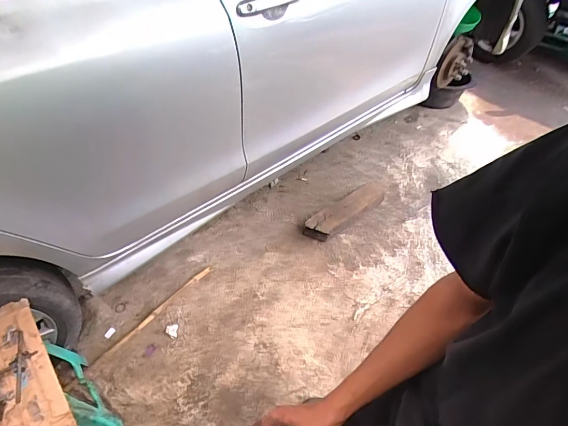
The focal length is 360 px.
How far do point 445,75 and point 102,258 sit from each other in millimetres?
1872

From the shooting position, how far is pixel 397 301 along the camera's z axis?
150.7 cm

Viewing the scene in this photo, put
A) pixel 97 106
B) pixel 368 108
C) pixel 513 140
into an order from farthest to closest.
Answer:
pixel 513 140
pixel 368 108
pixel 97 106

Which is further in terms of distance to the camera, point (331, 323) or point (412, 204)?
point (412, 204)

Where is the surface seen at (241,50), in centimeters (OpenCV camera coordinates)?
(-12.2, -45.8, 101.4)

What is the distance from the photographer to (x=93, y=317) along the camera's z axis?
1279 millimetres

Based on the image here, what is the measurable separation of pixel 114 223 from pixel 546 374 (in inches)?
41.76

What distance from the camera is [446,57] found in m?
1.85

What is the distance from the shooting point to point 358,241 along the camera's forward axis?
167.4cm

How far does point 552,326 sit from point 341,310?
1.27 m

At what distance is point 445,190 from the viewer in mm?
402

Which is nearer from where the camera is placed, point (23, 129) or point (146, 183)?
point (23, 129)

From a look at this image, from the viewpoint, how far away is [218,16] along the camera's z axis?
34.25 inches

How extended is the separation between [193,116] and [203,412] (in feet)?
3.23

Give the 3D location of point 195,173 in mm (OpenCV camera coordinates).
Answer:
(-299, -133, 1202)

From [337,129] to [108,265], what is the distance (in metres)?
1.01

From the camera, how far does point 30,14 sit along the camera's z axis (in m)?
0.67

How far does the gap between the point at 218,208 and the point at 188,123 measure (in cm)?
34.6

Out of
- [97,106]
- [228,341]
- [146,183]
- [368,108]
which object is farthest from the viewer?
[368,108]

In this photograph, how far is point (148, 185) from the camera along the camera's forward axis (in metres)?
1.11

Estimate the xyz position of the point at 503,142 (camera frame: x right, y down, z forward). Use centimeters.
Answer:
(126.0, -40.9, 220.5)

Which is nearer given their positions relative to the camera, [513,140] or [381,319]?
[381,319]

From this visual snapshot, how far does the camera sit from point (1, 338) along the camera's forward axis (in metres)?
0.88
